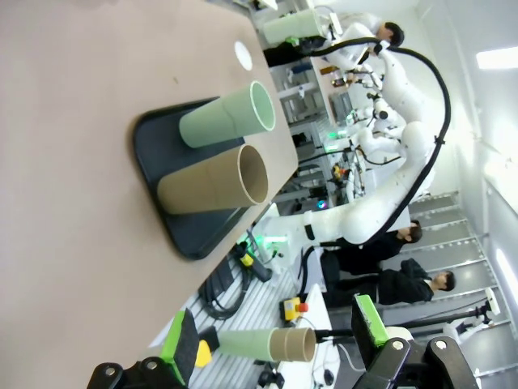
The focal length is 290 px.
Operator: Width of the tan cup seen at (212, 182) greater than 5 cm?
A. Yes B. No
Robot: A. Yes
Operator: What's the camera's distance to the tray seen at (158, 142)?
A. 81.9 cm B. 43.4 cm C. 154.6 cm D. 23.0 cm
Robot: B. 43.4 cm
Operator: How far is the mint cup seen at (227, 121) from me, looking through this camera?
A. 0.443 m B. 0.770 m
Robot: A. 0.443 m
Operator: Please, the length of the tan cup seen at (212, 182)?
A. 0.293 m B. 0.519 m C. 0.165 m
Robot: C. 0.165 m
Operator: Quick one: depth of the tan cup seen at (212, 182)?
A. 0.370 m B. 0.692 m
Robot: A. 0.370 m
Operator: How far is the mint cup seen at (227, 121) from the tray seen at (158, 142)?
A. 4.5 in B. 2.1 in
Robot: A. 4.5 in
